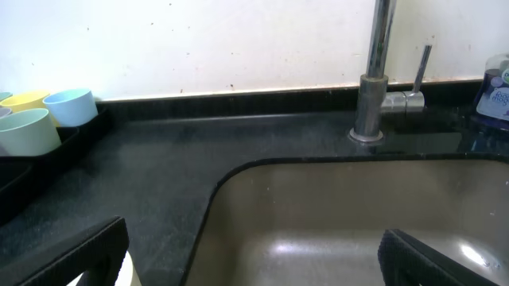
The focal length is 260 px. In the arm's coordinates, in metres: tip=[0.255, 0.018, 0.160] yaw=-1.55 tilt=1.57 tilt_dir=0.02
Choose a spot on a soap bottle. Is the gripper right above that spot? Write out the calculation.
Soap bottle: at (491, 98)
Where the gripper would land: below the picture
Error right in the picture ≈ 0.308 m
Error up in the picture ≈ 0.299 m
Picture right, in the arm's axes = (cos(yaw), sin(yaw)) = (cos(-1.55), sin(-1.55)) = (0.021, -1.000)
Picture up, in the arm's axes = (-sin(yaw), cos(yaw)) = (1.000, 0.021)
Move = error right · picture right + error up · picture up = 0.308 · (0.021, -1.000) + 0.299 · (1.000, 0.021) = (0.305, -0.302) m
New position = tip + move = (0.255, 0.018) + (0.305, -0.302) = (0.560, -0.284) m
Distance to move = √(0.305² + (-0.302)²) = 0.429 m
Lined up (within 0.02 m)? 0.429 ≥ 0.02, so no
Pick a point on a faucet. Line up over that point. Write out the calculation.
Faucet: at (377, 102)
Where the gripper would land: below the picture
Error right in the picture ≈ 0.140 m
Error up in the picture ≈ 0.273 m
Picture right, in the arm's axes = (cos(yaw), sin(yaw)) = (cos(-1.55), sin(-1.55)) = (0.021, -1.000)
Picture up, in the arm's axes = (-sin(yaw), cos(yaw)) = (1.000, 0.021)
Move = error right · picture right + error up · picture up = 0.140 · (0.021, -1.000) + 0.273 · (1.000, 0.021) = (0.276, -0.134) m
New position = tip + move = (0.255, 0.018) + (0.276, -0.134) = (0.531, -0.116) m
Distance to move = √(0.276² + (-0.134)²) = 0.307 m
Lined up already (within 0.02 m)? 0.307 ≥ 0.02, so no
